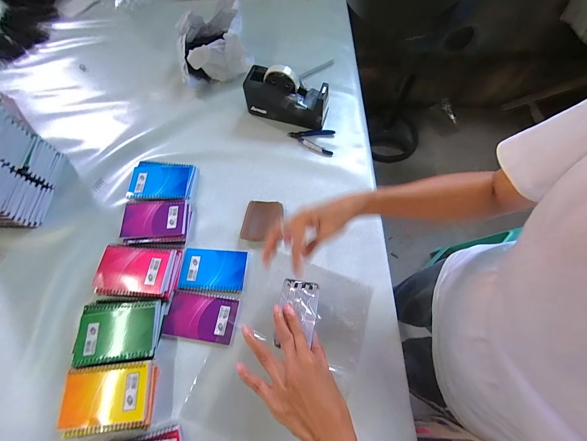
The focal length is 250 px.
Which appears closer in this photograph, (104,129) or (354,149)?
(354,149)

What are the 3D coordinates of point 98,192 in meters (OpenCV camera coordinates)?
(-0.463, -0.067, 0.594)

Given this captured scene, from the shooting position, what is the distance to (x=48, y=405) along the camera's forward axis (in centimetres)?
43.8

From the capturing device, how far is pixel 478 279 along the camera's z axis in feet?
1.265

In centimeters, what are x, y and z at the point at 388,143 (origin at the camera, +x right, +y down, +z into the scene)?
(64.2, -52.2, 169.6)

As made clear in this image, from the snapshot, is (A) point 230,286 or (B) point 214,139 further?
(B) point 214,139

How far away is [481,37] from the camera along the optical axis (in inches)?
40.64

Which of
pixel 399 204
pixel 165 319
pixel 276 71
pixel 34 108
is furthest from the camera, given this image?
pixel 34 108

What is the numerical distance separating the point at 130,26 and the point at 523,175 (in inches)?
42.79

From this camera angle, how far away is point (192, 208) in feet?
1.896

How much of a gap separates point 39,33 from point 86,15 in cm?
16.2

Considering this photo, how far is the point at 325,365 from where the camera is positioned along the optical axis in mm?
321

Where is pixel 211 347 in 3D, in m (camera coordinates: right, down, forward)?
(-0.153, 0.236, 0.466)

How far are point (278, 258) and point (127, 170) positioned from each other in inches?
17.15

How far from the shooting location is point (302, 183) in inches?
24.13

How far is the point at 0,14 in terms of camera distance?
0.834m

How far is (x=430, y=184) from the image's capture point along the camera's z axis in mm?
371

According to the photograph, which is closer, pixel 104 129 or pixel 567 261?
pixel 567 261

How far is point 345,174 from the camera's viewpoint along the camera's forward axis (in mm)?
615

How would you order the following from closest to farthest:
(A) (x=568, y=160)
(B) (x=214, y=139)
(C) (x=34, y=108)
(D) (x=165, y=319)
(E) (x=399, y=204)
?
1. (A) (x=568, y=160)
2. (E) (x=399, y=204)
3. (D) (x=165, y=319)
4. (B) (x=214, y=139)
5. (C) (x=34, y=108)

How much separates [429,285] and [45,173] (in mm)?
912

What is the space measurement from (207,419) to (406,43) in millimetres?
1403

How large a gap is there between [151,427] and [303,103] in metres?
0.705
